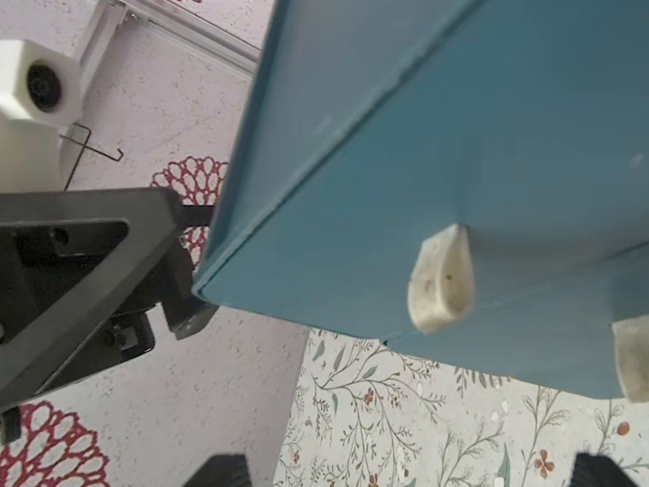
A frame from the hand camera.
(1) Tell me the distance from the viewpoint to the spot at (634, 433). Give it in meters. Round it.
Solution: 0.24
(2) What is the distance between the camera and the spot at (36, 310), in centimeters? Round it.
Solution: 19
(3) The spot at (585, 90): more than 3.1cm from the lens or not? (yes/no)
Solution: yes
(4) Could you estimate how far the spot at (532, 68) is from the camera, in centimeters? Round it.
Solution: 6
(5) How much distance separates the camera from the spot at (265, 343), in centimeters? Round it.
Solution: 77
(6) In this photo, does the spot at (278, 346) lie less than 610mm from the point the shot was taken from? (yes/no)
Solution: no
